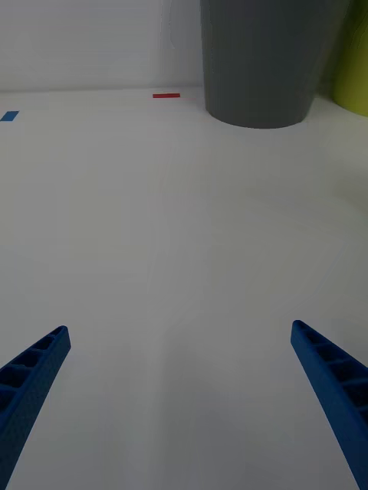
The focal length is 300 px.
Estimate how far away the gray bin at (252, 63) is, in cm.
38.1
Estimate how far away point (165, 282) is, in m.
0.227
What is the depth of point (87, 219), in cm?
27.9
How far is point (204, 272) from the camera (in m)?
0.233
